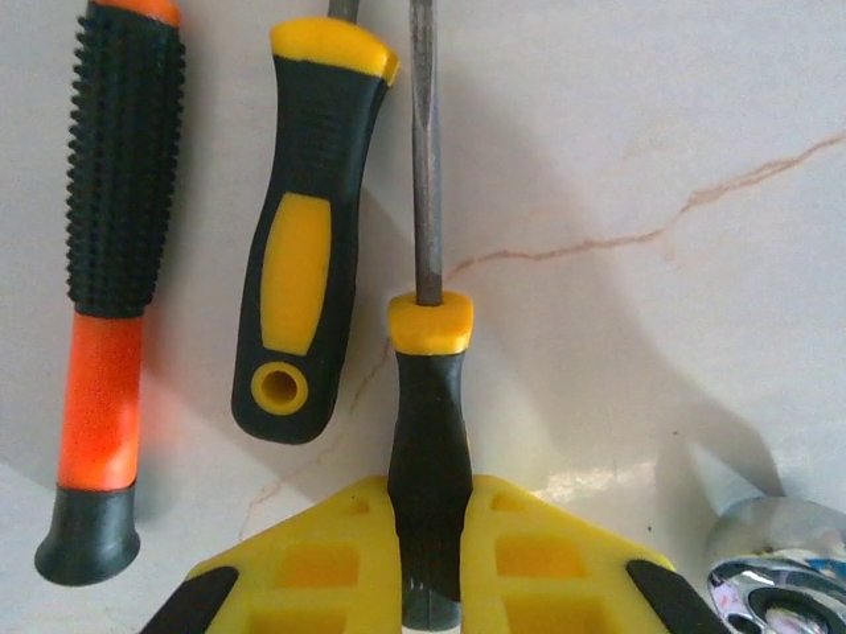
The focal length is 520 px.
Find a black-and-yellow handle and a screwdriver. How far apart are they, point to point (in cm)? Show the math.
Black-and-yellow handle: pixel (336, 71), depth ≈ 6.7 cm
Screwdriver: pixel (430, 320), depth ≈ 7.7 cm
Difference across the image ≈ 3.4 cm
Depth difference = 7.7 - 6.7 = 1.0 cm
Straight-line distance = √(difference across the image² + depth difference²) = √(3.4² + 1.0²) = 3.5 cm
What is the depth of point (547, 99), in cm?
7.7
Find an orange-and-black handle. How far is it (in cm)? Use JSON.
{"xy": [130, 69], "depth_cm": 6.7}
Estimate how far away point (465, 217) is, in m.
0.082
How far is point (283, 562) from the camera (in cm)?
6.5
